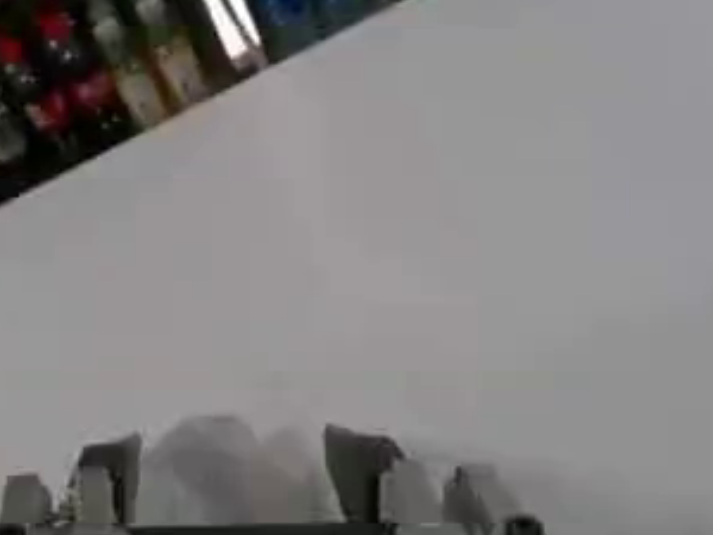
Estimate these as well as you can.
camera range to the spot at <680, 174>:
28.7 cm
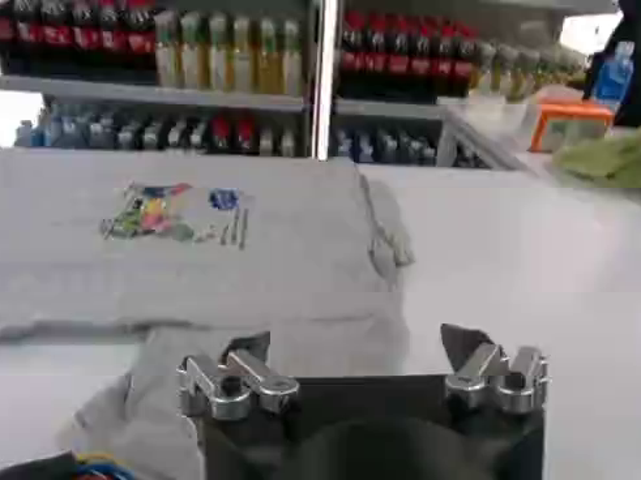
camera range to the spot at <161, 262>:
41.1 cm
